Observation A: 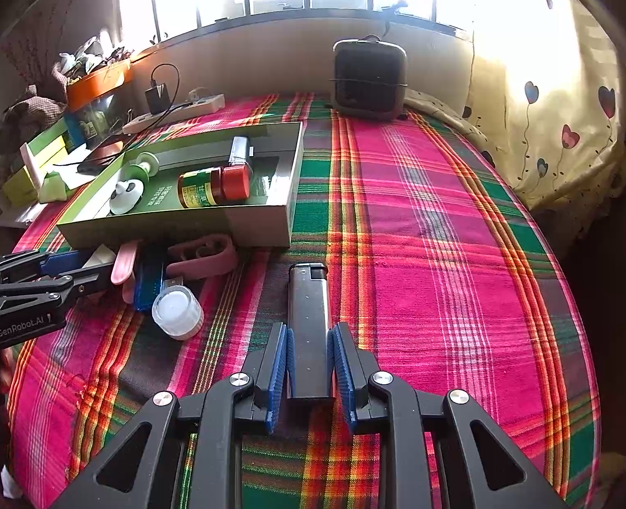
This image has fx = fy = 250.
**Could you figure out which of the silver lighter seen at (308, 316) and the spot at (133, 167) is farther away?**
the spot at (133, 167)

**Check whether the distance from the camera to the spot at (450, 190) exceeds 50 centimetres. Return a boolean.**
false

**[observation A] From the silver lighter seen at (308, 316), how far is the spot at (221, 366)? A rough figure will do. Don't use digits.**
five centimetres

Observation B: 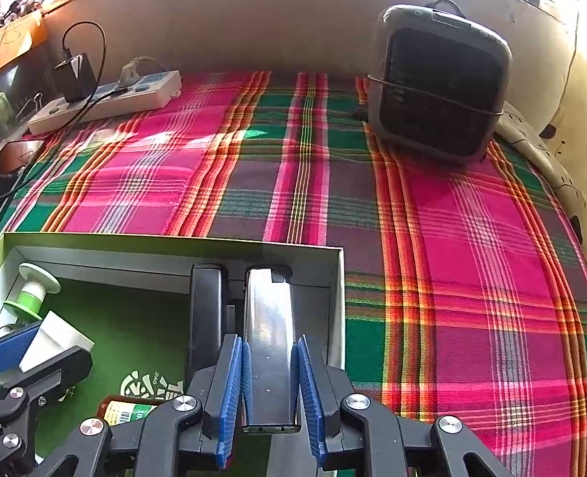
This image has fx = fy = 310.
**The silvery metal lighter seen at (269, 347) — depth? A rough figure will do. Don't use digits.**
eleven centimetres

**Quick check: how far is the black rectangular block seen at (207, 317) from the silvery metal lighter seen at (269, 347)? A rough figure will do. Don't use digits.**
three centimetres

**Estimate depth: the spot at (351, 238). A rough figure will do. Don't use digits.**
nineteen centimetres

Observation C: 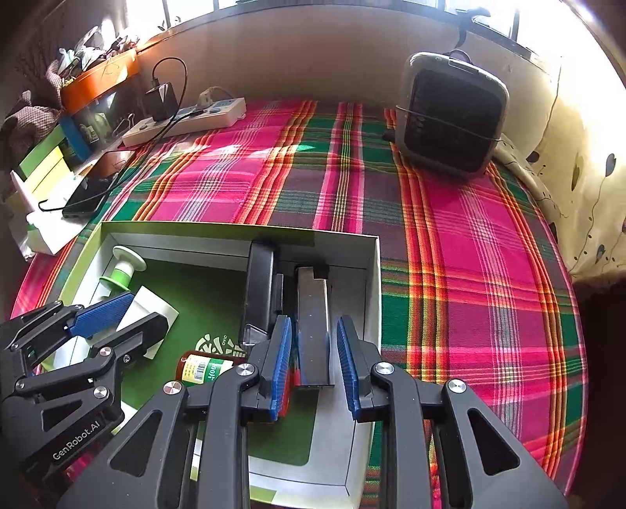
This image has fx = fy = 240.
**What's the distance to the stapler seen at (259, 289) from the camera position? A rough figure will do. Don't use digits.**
thirteen centimetres

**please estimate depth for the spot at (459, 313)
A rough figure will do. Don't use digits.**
fourteen centimetres

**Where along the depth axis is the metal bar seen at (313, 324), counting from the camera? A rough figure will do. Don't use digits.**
thirteen centimetres

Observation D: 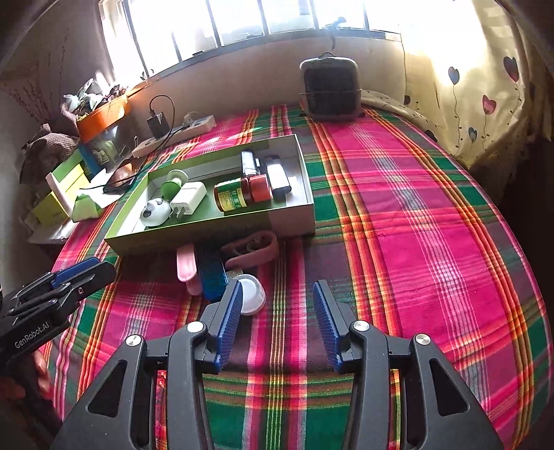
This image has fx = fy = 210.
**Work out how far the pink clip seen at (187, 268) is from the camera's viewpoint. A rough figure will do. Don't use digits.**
sixteen centimetres

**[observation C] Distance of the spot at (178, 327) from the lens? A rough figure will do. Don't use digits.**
fourteen centimetres

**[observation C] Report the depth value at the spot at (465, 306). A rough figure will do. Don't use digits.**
fifteen centimetres

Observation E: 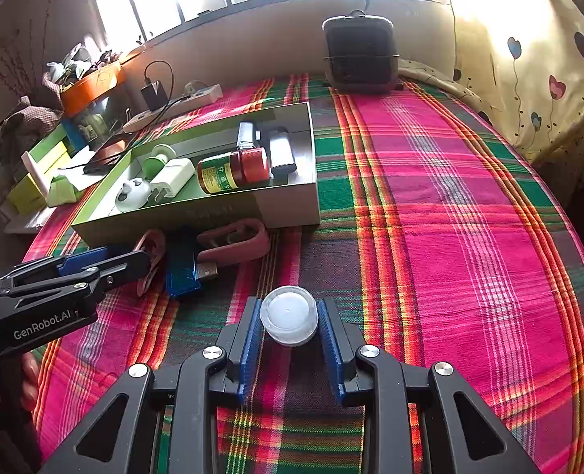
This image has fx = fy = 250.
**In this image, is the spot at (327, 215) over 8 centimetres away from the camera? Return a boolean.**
true

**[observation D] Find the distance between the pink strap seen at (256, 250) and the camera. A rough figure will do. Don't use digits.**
eighteen centimetres

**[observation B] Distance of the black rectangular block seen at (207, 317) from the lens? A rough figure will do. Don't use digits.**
thirteen centimetres

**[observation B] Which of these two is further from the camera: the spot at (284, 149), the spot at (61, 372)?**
the spot at (284, 149)

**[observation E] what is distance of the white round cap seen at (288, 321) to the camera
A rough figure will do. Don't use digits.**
eleven centimetres

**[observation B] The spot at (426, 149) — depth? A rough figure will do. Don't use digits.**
twenty-four centimetres

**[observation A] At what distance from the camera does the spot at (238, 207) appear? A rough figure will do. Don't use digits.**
fourteen centimetres

